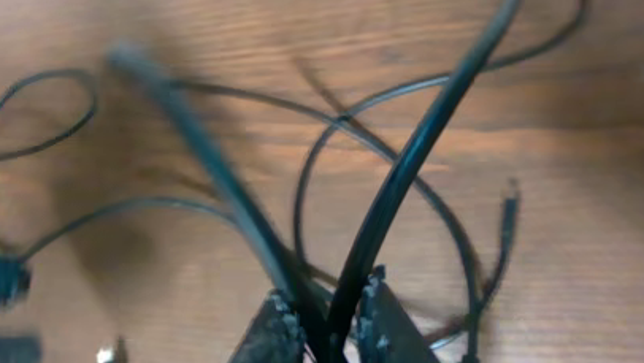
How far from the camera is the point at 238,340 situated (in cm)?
30.5

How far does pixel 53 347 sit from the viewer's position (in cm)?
34.8

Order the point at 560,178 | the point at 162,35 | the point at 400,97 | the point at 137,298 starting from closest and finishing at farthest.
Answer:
1. the point at 560,178
2. the point at 400,97
3. the point at 137,298
4. the point at 162,35

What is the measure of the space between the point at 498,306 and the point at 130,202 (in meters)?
0.239

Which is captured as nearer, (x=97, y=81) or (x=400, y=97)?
(x=400, y=97)

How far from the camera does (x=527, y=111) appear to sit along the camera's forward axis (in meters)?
0.271

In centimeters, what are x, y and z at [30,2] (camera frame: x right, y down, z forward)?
(-24.9, -15.3, 42.5)

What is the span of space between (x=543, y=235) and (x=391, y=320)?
20.5 centimetres

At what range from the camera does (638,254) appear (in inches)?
9.58

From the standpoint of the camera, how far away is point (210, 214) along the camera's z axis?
32.6cm

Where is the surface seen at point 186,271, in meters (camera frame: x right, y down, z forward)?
(-0.084, 0.056, 0.325)

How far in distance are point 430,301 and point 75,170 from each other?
264 mm

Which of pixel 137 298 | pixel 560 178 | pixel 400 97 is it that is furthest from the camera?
pixel 137 298

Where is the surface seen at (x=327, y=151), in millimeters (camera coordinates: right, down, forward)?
(3, -18, 306)

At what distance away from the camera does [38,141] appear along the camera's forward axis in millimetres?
389

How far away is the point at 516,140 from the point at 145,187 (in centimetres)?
23.6

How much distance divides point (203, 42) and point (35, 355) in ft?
0.706

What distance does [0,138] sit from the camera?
1.326ft

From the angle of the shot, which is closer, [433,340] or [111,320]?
[433,340]

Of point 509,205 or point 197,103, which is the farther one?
point 197,103

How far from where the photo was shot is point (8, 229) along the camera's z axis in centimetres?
38.2

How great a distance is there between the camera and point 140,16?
0.379 metres

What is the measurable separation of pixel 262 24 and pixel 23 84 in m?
0.215
